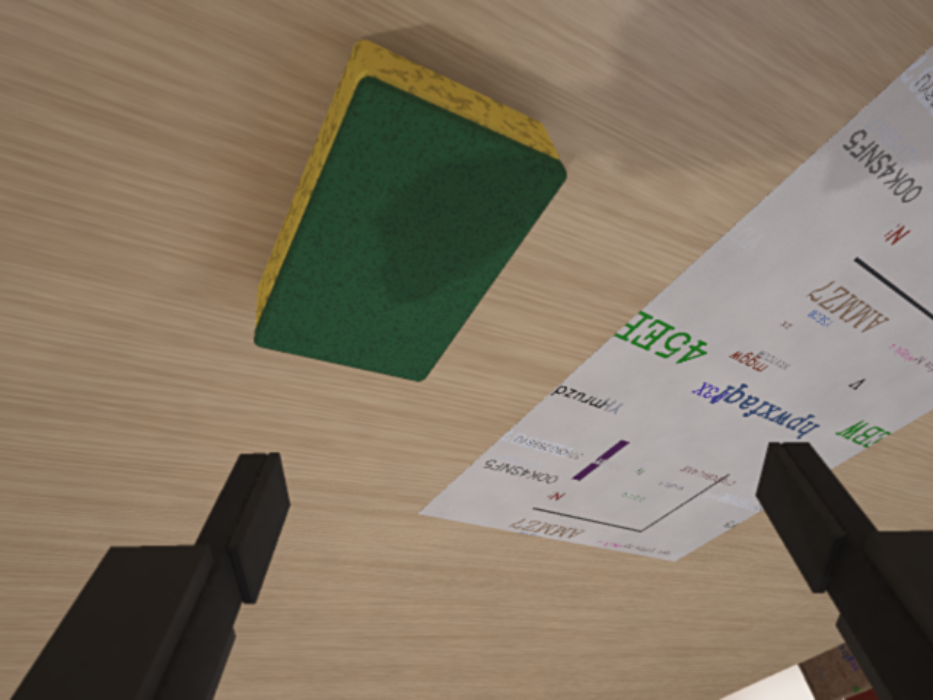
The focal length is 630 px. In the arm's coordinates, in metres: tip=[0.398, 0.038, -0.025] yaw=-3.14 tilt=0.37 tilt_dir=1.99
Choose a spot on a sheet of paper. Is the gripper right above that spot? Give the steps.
Sheet of paper: pixel (821, 306)
Going straight down, the gripper lands at: (472, 279)
Offset right in the image ~ 0.148 m
Offset up in the image ~ -0.063 m
Image right, in the arm's axes = (cos(yaw), sin(yaw)) = (cos(-3.14), sin(-3.14)) = (-1.000, -0.002)
Image up, in the arm's axes = (-sin(yaw), cos(yaw)) = (0.002, -1.000)
Move = offset right * image right + offset up * image up = 0.148 * (-1.000, -0.002) + (-0.063) * (0.002, -1.000) = (-0.148, 0.063) m
Target = tip + move = (0.398, 0.038) + (-0.148, 0.063) = (0.250, 0.101) m
Distance to move = sqrt((-0.148)**2 + 0.063**2) = 0.161 m
Lined up (within 0.02 m)? 0.161 >= 0.02, so no
